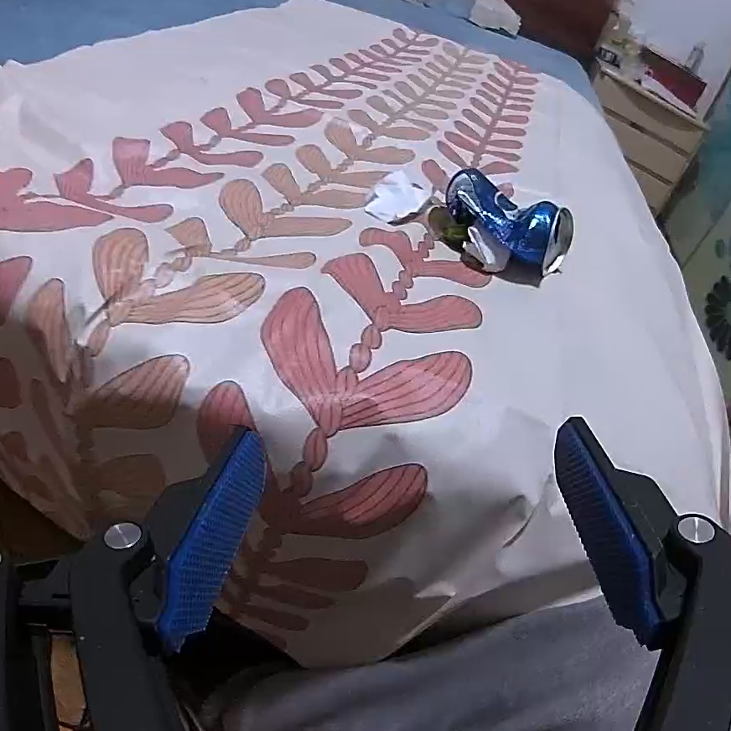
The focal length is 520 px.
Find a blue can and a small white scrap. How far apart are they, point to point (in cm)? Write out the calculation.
Blue can: pixel (535, 231), depth ~ 36.7 cm
Small white scrap: pixel (396, 198), depth ~ 44.6 cm
Difference across the image ~ 11.1 cm
Depth difference = 44.6 - 36.7 = 7.9 cm
Straight-line distance = sqrt(difference across the image**2 + depth difference**2) = sqrt(11.1**2 + 7.9**2) = 13.6 cm
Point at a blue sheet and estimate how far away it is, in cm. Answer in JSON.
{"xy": [28, 12], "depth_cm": 64.9}
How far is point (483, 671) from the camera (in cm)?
22.2
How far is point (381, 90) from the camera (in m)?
0.72
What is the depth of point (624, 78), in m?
1.69
